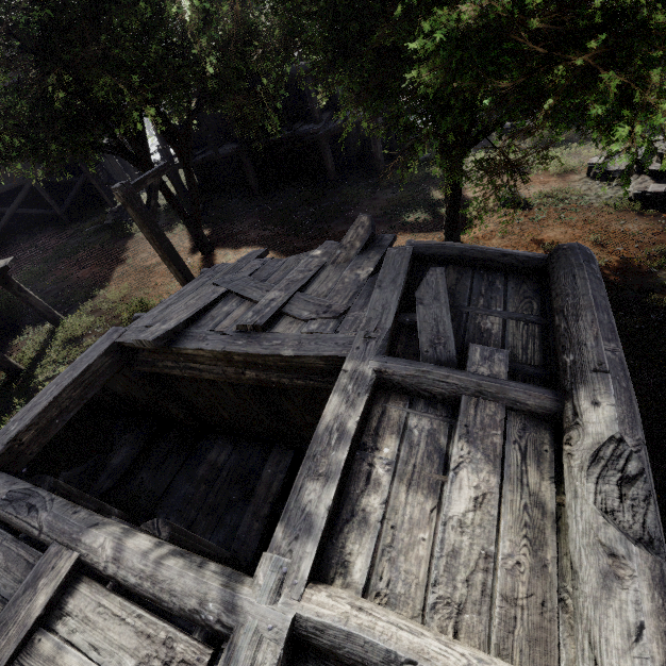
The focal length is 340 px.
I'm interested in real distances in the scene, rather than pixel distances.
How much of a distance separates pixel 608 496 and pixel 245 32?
15348 mm

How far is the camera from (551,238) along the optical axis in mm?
10148

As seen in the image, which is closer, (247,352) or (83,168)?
(247,352)

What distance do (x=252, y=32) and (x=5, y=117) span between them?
7.70 meters

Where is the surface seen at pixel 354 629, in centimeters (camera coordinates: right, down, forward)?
(14, 195, 224)

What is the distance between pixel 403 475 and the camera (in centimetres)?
302

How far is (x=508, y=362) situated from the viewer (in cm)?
345

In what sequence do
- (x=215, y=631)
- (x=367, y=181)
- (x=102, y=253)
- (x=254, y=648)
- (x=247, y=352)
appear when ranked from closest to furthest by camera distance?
(x=254, y=648), (x=215, y=631), (x=247, y=352), (x=367, y=181), (x=102, y=253)

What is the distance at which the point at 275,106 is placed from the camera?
17.7m

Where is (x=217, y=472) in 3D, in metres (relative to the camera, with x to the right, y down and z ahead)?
(-2.35, 2.84, 6.93)

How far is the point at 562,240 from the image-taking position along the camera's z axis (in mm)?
9968

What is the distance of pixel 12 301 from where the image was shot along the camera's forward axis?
15.3 meters

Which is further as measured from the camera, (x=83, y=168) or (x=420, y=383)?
(x=83, y=168)

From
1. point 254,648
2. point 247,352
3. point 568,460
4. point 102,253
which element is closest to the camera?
point 254,648

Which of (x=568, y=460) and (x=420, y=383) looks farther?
(x=420, y=383)

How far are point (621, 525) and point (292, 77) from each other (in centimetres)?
1802

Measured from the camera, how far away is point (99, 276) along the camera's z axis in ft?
52.0

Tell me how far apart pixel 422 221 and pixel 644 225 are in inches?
246

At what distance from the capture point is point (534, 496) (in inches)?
108

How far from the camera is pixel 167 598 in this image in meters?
2.64

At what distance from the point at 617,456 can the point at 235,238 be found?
15.3 metres

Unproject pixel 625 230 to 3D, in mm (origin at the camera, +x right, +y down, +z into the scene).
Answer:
(8267, -2907, 9603)

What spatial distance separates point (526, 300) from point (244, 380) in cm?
392
